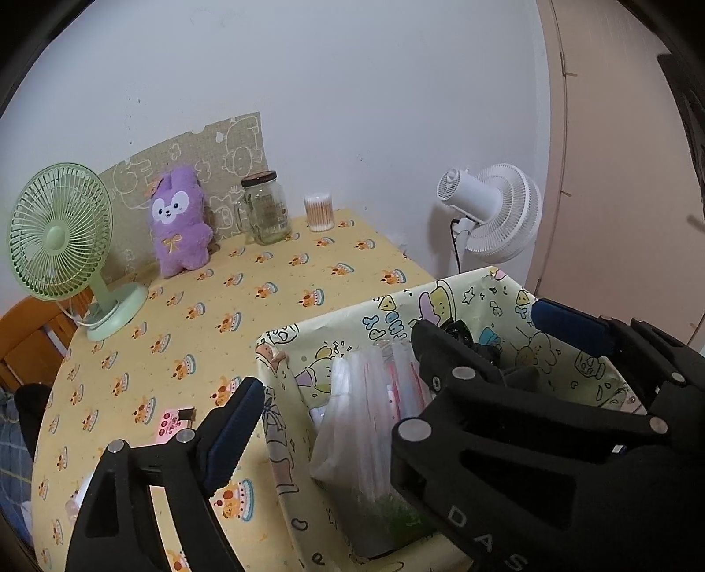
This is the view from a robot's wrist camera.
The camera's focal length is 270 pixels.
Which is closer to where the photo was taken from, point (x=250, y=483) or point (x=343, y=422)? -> point (x=343, y=422)
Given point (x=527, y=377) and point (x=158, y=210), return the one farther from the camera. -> point (x=158, y=210)
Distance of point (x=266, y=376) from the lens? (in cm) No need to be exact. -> 14 centimeters
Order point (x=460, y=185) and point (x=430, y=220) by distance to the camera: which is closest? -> point (x=460, y=185)
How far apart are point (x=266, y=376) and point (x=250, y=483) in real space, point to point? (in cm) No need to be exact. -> 12 centimeters
